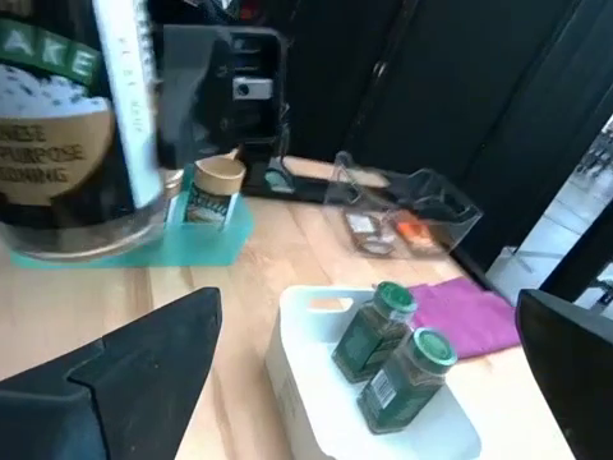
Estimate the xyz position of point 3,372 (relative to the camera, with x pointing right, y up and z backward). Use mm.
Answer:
(-239, -112, -337)

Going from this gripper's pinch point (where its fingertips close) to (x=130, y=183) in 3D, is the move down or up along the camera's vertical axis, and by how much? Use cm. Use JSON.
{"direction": "up", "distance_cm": 3.5}

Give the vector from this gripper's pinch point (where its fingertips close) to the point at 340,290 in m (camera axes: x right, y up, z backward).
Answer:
(0.020, -0.045, -0.329)

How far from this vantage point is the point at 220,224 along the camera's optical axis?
0.52 m

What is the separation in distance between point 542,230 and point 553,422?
360.6 centimetres

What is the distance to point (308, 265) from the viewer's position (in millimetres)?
598

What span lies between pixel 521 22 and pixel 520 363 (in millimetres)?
1247

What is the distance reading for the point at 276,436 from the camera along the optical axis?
1.200 feet

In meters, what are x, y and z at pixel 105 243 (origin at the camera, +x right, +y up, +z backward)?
(-0.071, -0.005, -0.150)

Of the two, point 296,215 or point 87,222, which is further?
point 296,215

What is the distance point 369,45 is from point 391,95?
18.1 centimetres

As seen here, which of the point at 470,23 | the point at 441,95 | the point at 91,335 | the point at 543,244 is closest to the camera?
the point at 91,335

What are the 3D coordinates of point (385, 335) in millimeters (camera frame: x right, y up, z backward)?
(78, -103, -403)

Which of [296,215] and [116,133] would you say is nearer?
[116,133]

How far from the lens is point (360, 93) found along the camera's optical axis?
1.44 m

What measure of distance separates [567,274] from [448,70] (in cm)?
100.8

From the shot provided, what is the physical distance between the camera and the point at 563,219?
12.395 feet

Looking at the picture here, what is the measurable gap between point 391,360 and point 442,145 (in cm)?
135.5

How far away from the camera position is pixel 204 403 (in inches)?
14.55

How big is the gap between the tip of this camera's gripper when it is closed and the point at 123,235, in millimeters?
94

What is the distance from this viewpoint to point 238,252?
0.53 meters

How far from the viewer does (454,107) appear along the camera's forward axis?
1495mm

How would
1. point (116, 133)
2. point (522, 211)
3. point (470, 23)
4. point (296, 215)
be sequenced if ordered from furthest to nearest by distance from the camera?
point (522, 211)
point (470, 23)
point (296, 215)
point (116, 133)

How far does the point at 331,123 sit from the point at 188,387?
4.893ft

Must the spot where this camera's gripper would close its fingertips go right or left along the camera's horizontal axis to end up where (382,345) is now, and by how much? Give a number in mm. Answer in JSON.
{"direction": "right", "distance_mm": 60}

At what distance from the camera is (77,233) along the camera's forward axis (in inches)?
5.64

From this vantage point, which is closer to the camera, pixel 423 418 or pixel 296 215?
pixel 423 418
